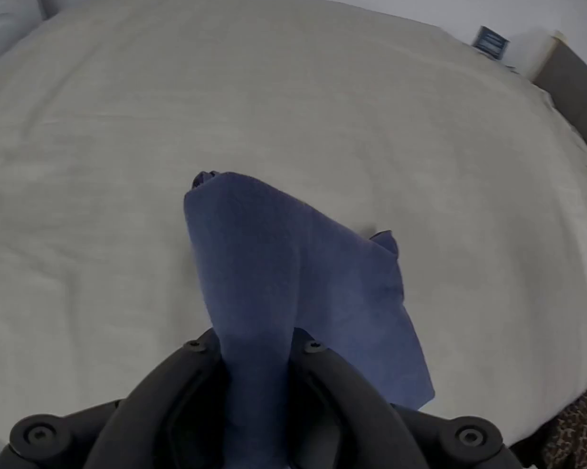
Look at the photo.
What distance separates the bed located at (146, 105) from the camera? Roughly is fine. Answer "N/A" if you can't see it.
30cm.

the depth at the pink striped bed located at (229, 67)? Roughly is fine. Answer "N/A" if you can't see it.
N/A

